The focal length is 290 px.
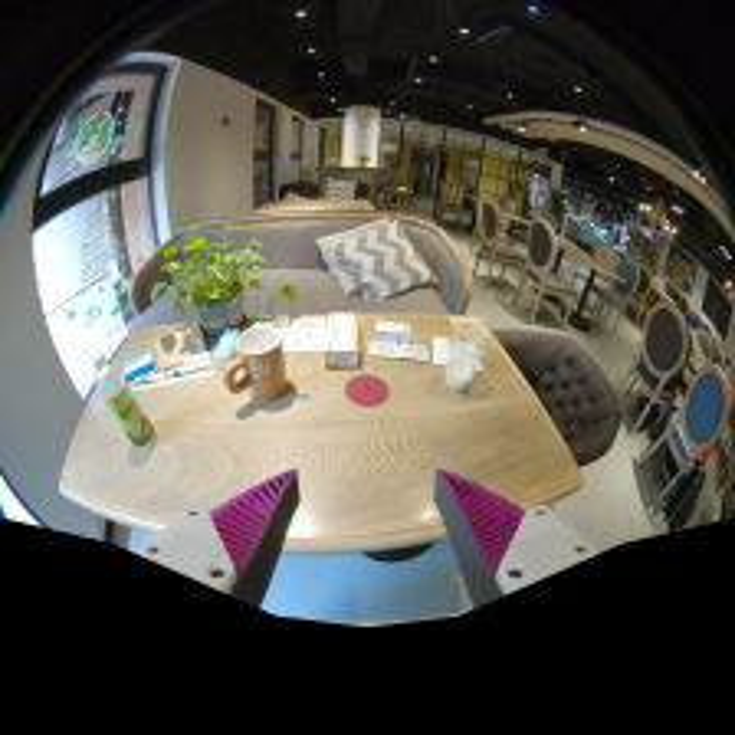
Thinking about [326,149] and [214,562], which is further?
[326,149]

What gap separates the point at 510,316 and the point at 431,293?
5.081 feet

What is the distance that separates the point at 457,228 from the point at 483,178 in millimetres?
1396

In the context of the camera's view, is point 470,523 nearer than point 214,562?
No

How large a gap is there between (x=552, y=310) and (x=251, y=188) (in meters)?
3.888

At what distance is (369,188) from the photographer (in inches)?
151.03

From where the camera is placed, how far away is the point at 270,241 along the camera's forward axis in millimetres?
1477

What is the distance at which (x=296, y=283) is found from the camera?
1437mm

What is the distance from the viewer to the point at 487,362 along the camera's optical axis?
2.300 ft

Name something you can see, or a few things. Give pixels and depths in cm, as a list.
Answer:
- zigzag-pattern cushion [382,257]: 137.7 cm
- round red coaster [369,388]: 60.2 cm
- handle [234,375]: 47.3 cm
- dark grey upholstered chair [566,385]: 87.6 cm
- small cup [464,365]: 58.1 cm
- green bottle [132,415]: 37.8 cm

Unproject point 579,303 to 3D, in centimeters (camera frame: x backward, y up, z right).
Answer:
(-252.0, 70.2, 236.1)

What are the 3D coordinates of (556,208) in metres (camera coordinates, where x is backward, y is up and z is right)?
(-4.527, 3.466, 4.111)

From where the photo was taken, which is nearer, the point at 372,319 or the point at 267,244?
the point at 372,319

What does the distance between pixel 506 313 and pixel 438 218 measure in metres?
3.932

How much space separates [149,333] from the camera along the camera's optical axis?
0.709 metres

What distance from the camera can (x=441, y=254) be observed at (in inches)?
56.33

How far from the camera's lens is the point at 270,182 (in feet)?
12.103

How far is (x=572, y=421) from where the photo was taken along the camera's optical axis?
79.6cm
